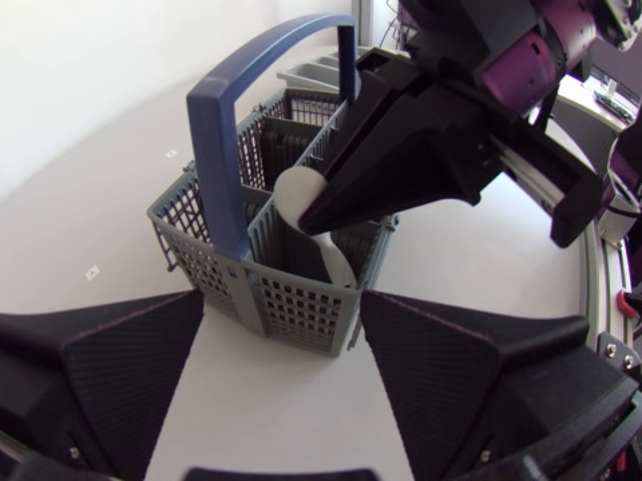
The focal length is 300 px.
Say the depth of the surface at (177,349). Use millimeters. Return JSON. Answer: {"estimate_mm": 74}
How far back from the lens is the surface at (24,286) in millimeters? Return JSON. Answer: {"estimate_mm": 249}
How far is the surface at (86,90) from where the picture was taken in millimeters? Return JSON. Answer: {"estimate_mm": 434}
